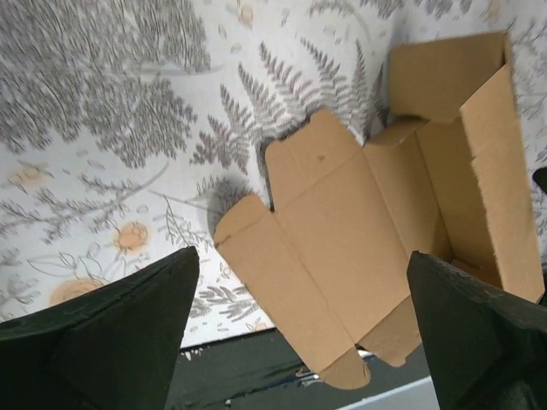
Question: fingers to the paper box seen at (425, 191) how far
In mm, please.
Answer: roughly 227 millimetres

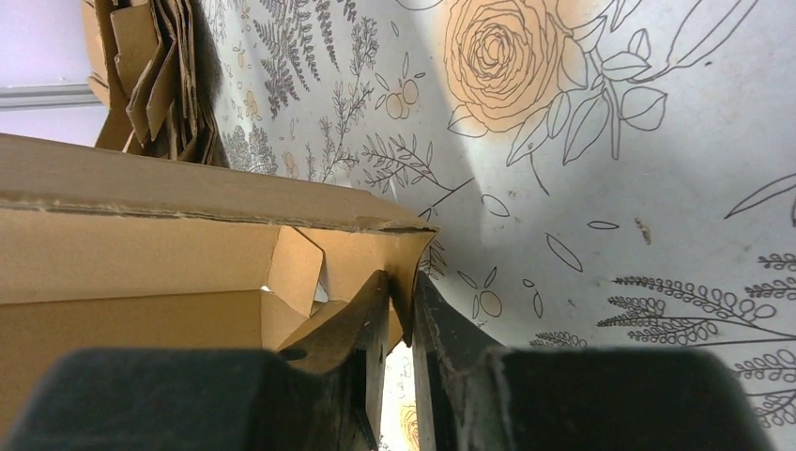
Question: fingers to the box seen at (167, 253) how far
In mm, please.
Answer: roughly 116 millimetres

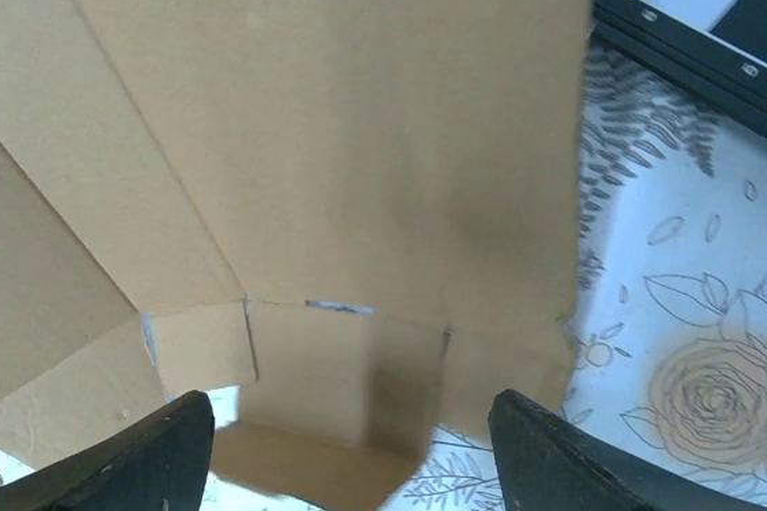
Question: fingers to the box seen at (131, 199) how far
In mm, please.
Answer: roughly 118 millimetres

